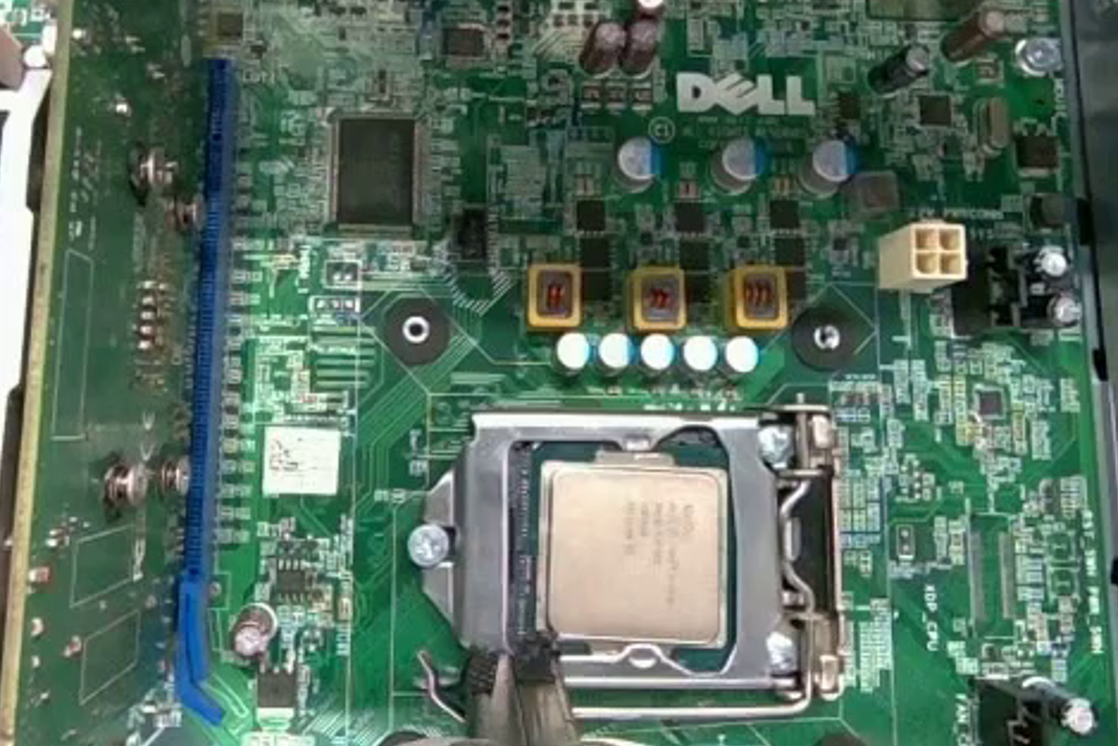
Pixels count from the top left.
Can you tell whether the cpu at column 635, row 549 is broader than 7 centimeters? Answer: No
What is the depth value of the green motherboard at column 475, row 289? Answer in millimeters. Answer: The camera is 172 millimeters from the green motherboard at column 475, row 289.
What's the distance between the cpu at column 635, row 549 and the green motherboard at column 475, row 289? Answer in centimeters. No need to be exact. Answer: 5 centimeters
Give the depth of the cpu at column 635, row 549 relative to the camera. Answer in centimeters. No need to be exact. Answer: Its depth is about 16 centimeters.
